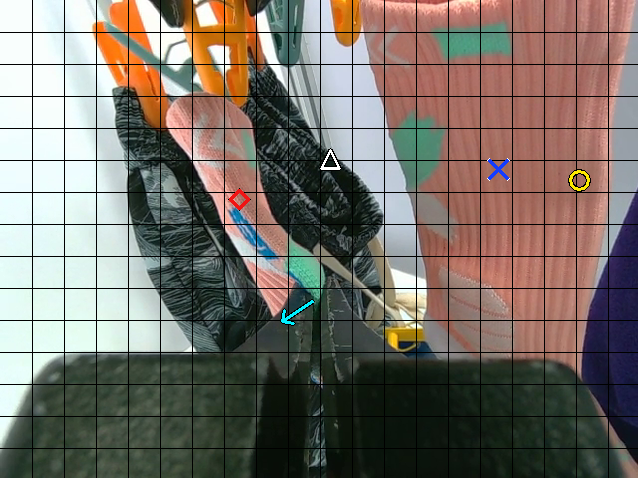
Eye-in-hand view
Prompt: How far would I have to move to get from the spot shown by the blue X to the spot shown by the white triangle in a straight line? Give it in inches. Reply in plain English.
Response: The spot shown by the blue X and the spot shown by the white triangle sit about 5.3 inches from each other.

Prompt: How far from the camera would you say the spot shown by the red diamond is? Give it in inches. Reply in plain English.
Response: The camera is separated from the spot shown by the red diamond by 4.7 inches.

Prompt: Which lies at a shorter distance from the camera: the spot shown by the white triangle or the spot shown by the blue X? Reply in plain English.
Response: Out of the spot shown by the white triangle and the spot shown by the blue X, closest to the camera is the spot shown by the blue X.

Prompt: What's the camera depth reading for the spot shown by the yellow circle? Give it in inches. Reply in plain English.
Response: The depth of the spot shown by the yellow circle is 5.2 inches.

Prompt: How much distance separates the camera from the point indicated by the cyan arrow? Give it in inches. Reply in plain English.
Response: The point indicated by the cyan arrow is at a depth of 3.9 inches.

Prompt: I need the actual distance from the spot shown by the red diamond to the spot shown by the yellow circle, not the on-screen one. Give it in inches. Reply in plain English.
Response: The distance of the spot shown by the red diamond from the spot shown by the yellow circle is about 4.5 inches.

